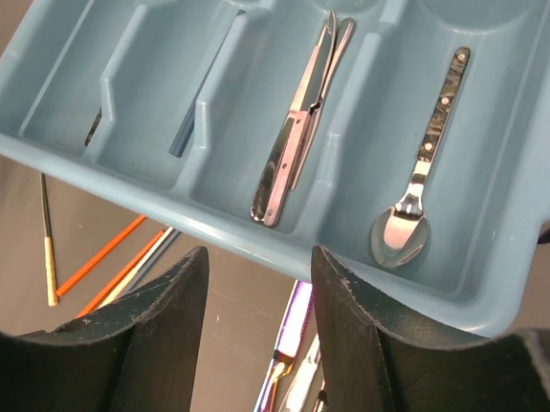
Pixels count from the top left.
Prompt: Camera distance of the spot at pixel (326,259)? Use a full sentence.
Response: The camera is separated from the spot at pixel (326,259) by 12.5 cm.

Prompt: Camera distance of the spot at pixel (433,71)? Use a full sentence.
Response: The camera is separated from the spot at pixel (433,71) by 34.2 cm.

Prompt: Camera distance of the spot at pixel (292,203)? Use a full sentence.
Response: The camera is separated from the spot at pixel (292,203) by 34.3 cm.

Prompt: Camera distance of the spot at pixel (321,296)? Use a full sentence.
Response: The camera is separated from the spot at pixel (321,296) by 12.0 cm.

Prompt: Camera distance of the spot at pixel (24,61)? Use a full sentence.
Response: The camera is separated from the spot at pixel (24,61) by 40.3 cm.

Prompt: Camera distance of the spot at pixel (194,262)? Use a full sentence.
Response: The camera is separated from the spot at pixel (194,262) by 12.1 cm.

